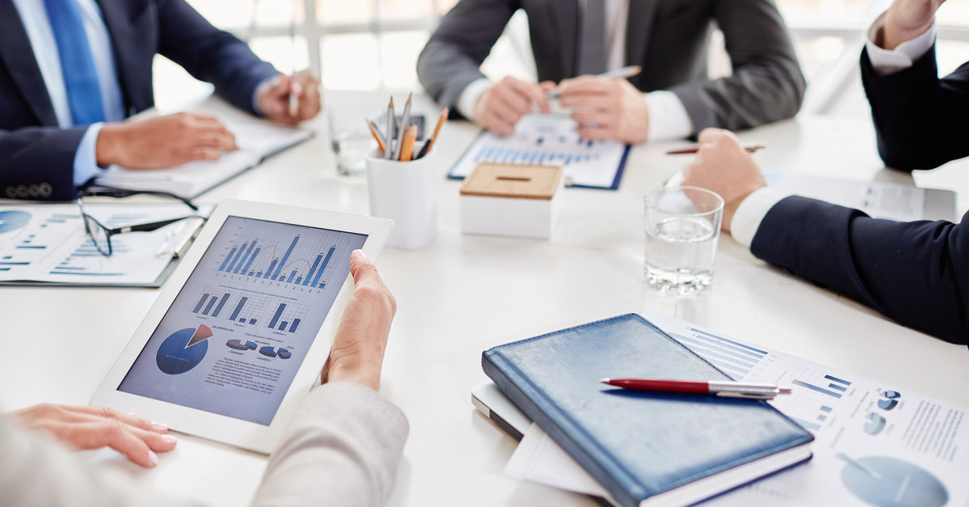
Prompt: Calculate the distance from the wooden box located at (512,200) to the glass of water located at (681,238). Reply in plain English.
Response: Measured in 3D, the distance from the wooden box located at (512,200) to the glass of water located at (681,238) is 7.3 inches.

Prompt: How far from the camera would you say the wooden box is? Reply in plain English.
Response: The range from the camera to the wooden box is 38.3 inches.

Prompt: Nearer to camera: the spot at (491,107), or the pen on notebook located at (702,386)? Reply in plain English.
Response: Depth-wise, of the spot at (491,107) and the pen on notebook located at (702,386), the nearer is the pen on notebook located at (702,386).

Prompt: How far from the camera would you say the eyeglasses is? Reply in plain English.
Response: Looking through the camera, the eyeglasses is about 36.8 inches away.

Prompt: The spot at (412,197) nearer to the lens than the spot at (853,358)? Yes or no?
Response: no

